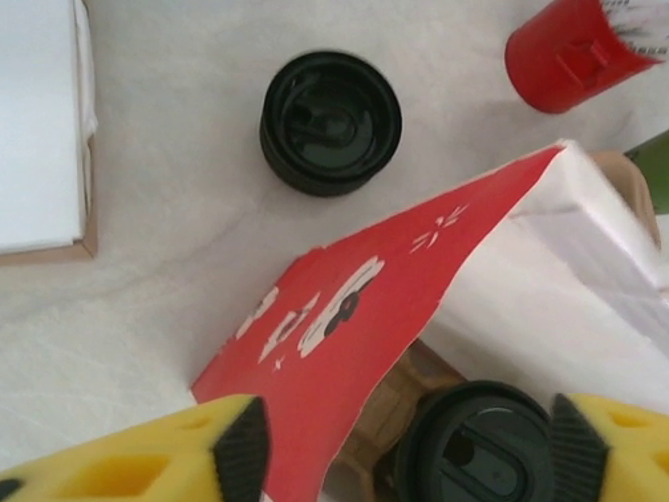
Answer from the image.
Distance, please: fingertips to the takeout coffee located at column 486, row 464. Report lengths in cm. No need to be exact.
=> The gap is 18 cm.
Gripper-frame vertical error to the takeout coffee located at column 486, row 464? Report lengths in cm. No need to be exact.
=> Move 14 cm down.
